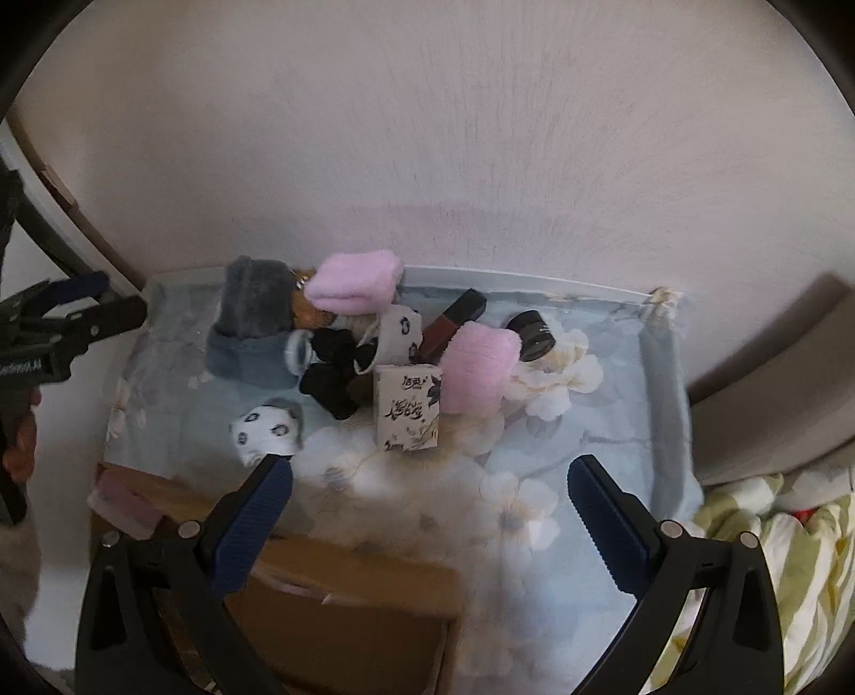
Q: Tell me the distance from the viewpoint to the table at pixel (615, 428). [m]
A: 0.252 m
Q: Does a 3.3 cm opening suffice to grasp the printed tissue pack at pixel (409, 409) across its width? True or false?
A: false
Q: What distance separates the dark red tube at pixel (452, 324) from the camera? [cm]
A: 28.7 cm
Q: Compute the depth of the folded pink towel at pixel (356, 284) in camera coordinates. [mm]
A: 245 mm
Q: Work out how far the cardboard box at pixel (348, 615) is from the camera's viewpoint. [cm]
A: 20.5 cm
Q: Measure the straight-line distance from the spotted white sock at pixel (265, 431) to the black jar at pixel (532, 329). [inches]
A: 9.4 in
